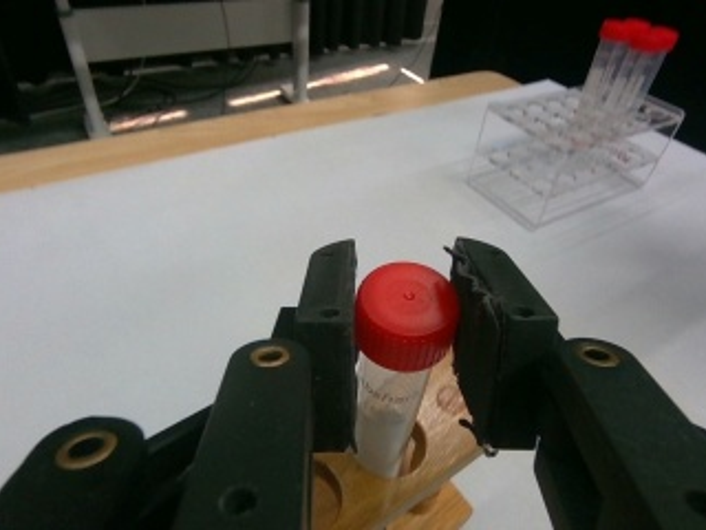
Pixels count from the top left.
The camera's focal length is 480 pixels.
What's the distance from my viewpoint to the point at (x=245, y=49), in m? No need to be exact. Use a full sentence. In this image, the depth of the point at (x=245, y=49) is roughly 2.18 metres.
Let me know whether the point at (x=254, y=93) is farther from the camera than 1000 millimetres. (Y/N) Y
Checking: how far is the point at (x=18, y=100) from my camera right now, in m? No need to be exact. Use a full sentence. The distance from the camera to the point at (x=18, y=100) is 1.39 metres.
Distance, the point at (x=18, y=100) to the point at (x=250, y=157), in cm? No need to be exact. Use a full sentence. The direct distance between the point at (x=18, y=100) and the point at (x=250, y=157) works out to 136 centimetres.
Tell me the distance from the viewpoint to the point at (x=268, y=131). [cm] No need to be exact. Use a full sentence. The distance between the lens and the point at (x=268, y=131) is 50 centimetres.
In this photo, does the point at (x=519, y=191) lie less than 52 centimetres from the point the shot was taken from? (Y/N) Y
